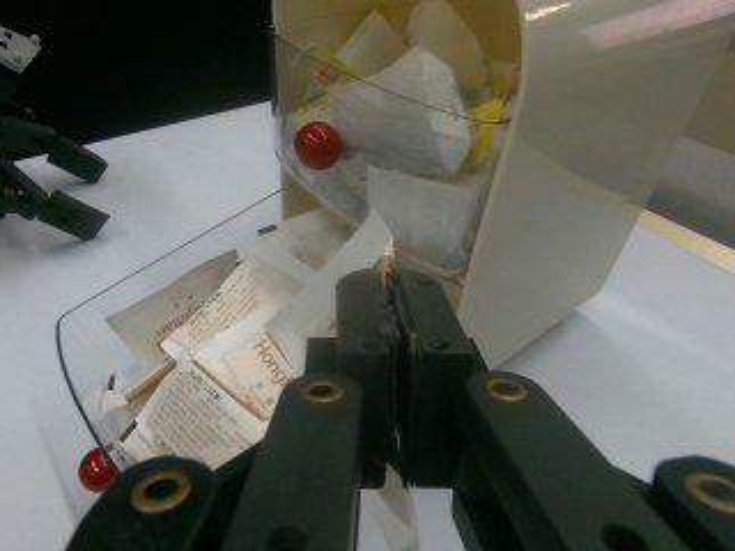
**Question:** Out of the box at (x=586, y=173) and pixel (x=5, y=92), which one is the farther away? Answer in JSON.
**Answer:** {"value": "pixel (x=5, y=92)"}

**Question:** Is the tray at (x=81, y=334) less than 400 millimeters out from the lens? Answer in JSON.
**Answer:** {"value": true}

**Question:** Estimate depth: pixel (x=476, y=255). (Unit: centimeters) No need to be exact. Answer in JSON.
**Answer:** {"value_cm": 17}

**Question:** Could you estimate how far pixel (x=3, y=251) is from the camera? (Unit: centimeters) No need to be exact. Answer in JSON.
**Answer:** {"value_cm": 32}

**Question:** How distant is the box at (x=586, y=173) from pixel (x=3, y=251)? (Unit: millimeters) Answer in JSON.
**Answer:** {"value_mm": 354}

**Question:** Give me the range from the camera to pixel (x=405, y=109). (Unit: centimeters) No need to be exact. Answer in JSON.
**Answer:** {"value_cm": 16}

